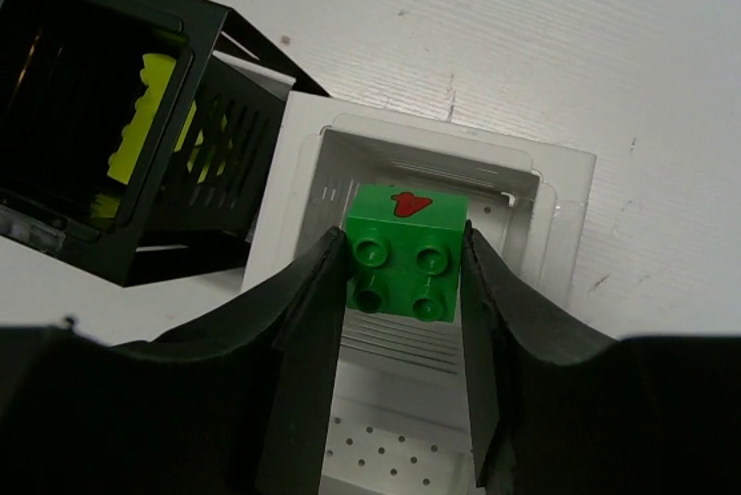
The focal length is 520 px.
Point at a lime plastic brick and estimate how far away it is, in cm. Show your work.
Position in the image: (404, 231)
Edge pixels: (394, 314), (409, 190)
Size in the image = √((409 - 394)² + (314 - 190)²) = 125 px
Actual size ≈ 3.6 cm
Depth = focal length × actual size / size in the image = 520 × 3.6 / 125 = 15.0 cm
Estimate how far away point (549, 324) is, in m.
0.081
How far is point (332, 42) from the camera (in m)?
0.318
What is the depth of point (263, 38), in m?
0.218
